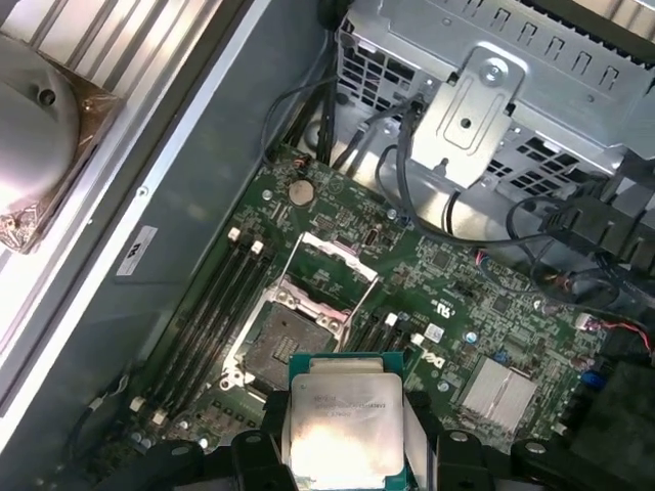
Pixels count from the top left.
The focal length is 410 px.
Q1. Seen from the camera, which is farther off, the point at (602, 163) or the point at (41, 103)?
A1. the point at (41, 103)

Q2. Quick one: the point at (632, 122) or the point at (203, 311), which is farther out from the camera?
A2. the point at (203, 311)

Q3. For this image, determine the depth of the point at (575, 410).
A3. ~0.308m

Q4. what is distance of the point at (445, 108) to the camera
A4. ~0.246m

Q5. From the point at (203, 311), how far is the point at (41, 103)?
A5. ~0.210m

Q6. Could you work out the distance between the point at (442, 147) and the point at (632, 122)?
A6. ~0.106m

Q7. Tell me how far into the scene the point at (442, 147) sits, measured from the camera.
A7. ~0.245m

